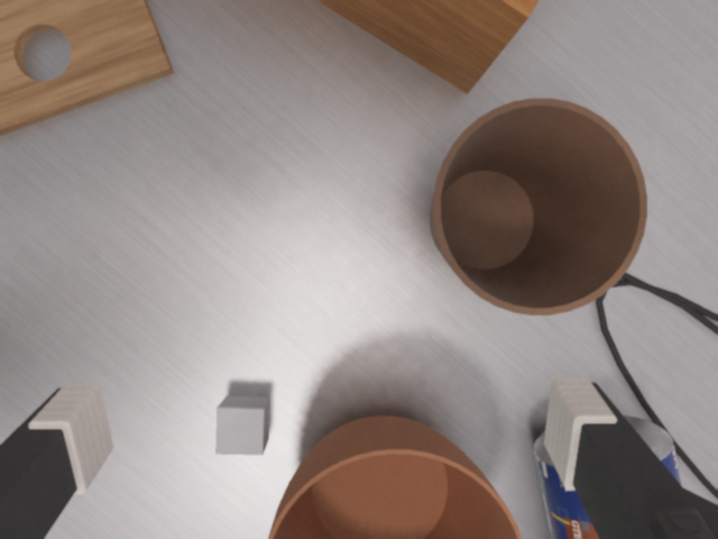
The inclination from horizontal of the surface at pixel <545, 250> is 81 degrees.
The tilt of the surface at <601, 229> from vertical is 9 degrees.
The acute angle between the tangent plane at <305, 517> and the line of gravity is 19 degrees.
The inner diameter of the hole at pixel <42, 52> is 3.0 centimeters.
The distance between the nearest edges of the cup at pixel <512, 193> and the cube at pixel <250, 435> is 12.0 centimeters.
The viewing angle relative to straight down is 3 degrees.
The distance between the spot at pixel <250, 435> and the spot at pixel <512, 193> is 19.2 centimeters.
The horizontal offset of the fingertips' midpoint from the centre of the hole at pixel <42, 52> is 21.2 centimeters.
